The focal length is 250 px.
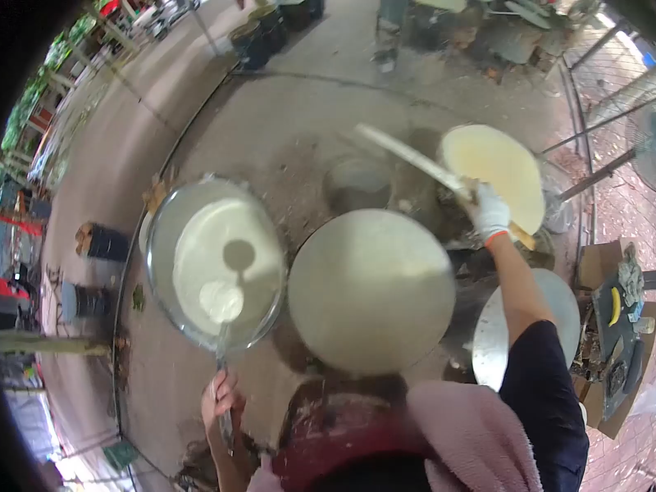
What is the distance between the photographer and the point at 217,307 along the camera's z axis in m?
0.449

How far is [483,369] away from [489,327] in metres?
0.109

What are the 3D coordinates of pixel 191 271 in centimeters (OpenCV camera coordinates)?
(-47.0, 8.0, 77.3)

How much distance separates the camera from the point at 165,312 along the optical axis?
73.9cm

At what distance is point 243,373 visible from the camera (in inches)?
48.86

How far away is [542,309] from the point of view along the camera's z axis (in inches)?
11.01

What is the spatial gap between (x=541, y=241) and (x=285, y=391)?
5.035 ft

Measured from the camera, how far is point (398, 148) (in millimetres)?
561

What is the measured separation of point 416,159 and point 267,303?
60.2 cm

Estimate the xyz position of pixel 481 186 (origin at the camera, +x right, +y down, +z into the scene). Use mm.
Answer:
(328, -136, 466)

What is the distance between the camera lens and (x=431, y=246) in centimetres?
55.5

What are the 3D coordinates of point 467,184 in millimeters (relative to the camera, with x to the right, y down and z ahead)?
(327, -154, 524)

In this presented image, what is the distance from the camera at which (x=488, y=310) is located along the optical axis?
0.513 metres

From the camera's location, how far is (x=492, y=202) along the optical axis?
0.452 metres

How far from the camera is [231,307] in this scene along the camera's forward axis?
1.492 ft
